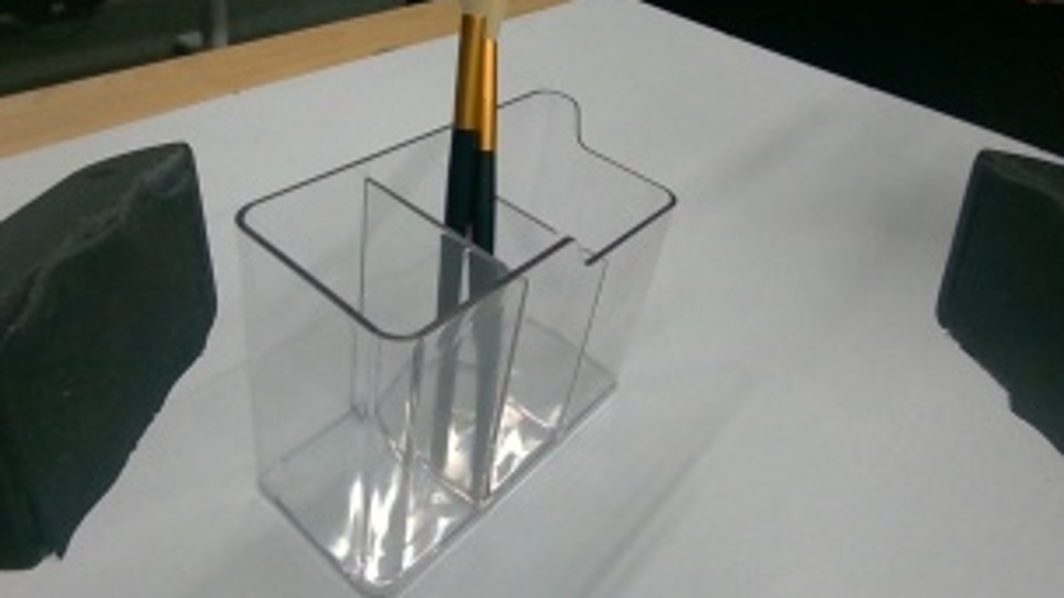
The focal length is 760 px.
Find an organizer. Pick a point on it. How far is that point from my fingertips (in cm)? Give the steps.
Where the fingertips would meet: pixel (590, 249), depth ~ 11.2 cm
Organizer: pixel (309, 365), depth ~ 17.8 cm
Forward = object depth - fingertip depth = 17.8 - 11.2 = 6.6 cm
Right of the fingertips ~ -6.0 cm
Down from the fingertips ~ 3.1 cm
Straight-line distance = sqrt(forward**2 + right**2 + down**2) = sqrt(6.6**2 + (-6.0)**2 + 3.1**2) = 9.4 cm
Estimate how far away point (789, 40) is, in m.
0.990
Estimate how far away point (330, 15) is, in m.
2.371
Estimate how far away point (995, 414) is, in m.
0.308
